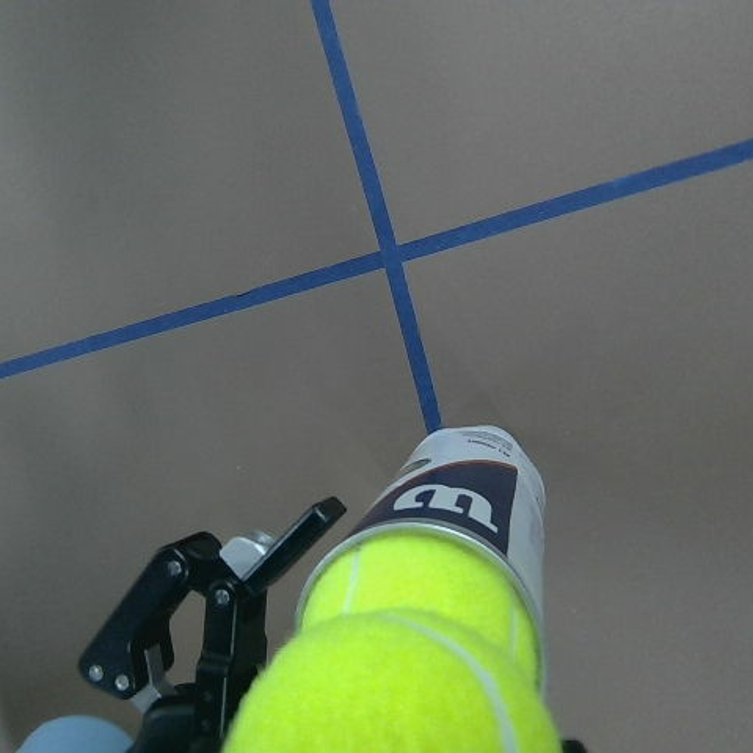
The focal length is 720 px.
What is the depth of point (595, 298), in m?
0.376
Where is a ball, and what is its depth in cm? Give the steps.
Location: (392, 681)
Endpoints: (254, 680), (529, 680)
Size in the image = 529 - 254 = 275 px
True size: about 5.3 cm
Depth = focal length * true size / size in the image = 720 * 5.3 / 275 = 13.9 cm
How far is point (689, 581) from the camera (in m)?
0.379
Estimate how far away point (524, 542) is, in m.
0.244
